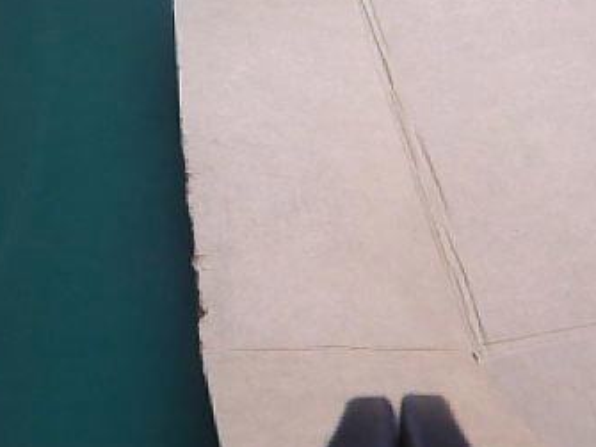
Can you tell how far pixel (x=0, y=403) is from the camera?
32.5 cm.

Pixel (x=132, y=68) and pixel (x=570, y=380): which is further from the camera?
Pixel (x=132, y=68) is further away.

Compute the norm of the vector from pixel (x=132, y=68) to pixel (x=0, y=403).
roughly 19.2 cm

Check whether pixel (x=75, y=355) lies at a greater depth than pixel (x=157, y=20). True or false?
false

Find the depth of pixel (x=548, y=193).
About 36.0 cm.

